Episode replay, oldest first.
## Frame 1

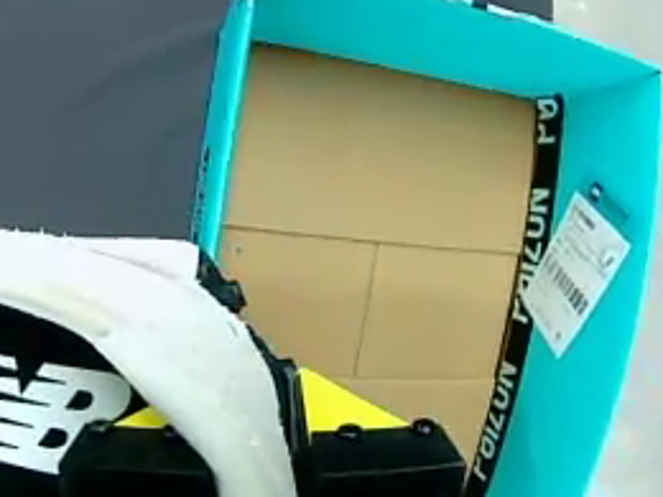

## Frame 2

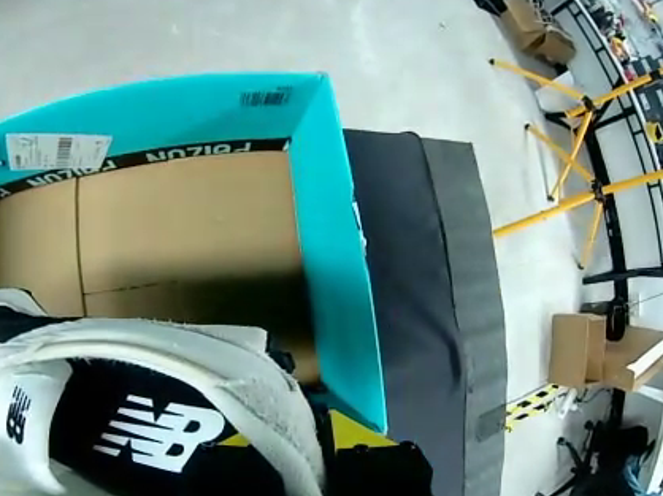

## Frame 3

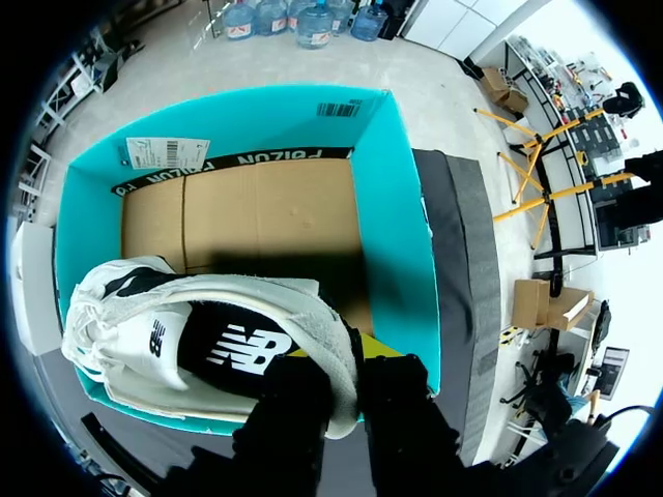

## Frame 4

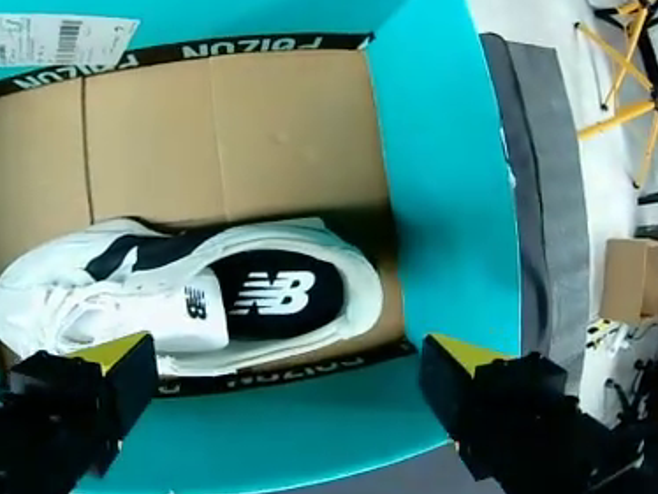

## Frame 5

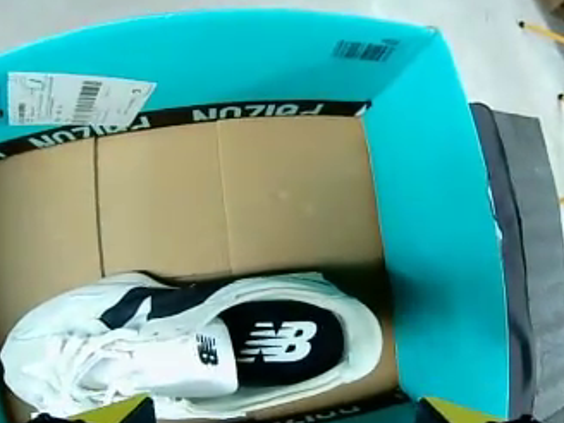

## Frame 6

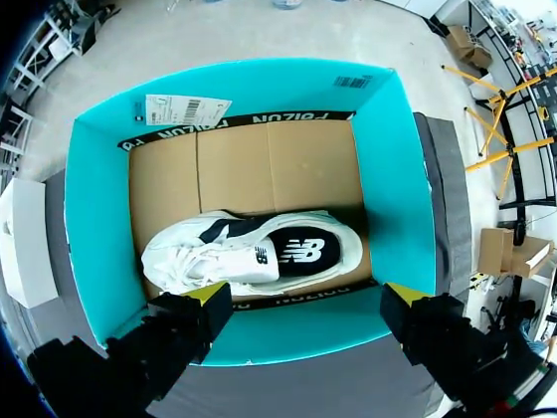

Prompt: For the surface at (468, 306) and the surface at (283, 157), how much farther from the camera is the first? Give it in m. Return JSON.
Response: {"value_m": 0.793}

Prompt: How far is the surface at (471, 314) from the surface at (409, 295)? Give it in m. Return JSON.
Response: {"value_m": 2.186}

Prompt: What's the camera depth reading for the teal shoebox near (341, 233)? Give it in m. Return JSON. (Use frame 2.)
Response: {"value_m": 0.252}

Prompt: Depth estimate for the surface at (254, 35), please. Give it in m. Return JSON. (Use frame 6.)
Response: {"value_m": 1.131}

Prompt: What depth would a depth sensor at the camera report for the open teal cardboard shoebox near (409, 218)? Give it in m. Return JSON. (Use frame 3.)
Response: {"value_m": 0.175}

